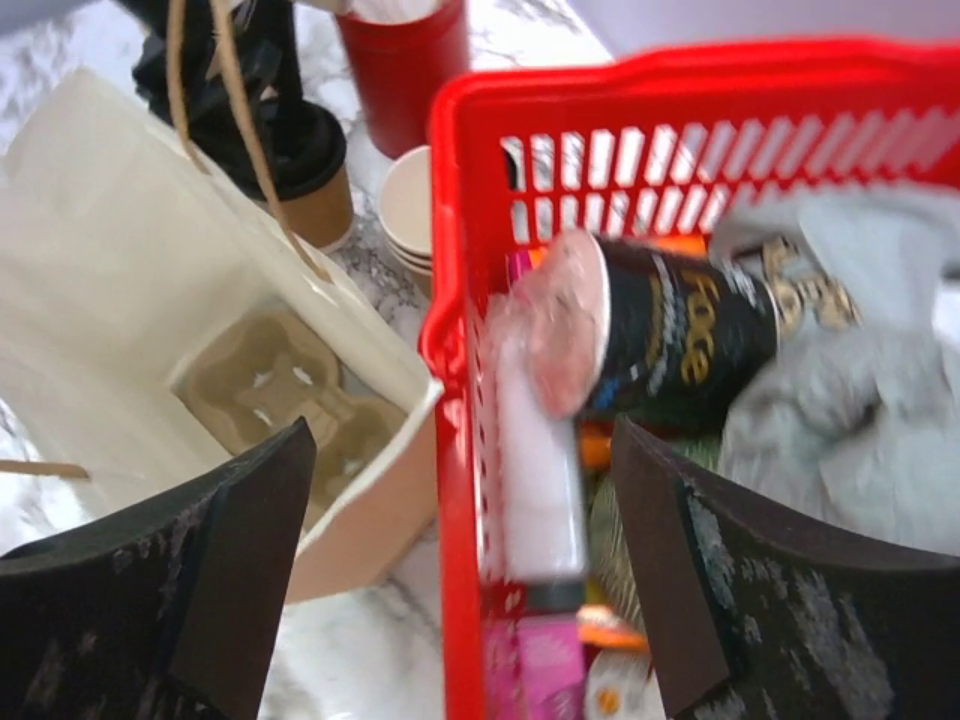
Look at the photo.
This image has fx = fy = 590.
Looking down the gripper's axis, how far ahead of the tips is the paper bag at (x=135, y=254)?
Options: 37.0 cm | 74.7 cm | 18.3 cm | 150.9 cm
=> 18.3 cm
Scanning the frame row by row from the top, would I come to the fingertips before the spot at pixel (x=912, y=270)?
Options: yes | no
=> no
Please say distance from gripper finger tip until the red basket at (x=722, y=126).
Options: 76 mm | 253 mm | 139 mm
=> 253 mm
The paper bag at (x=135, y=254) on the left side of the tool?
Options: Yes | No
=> Yes
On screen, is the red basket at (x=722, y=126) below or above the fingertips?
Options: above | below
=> above
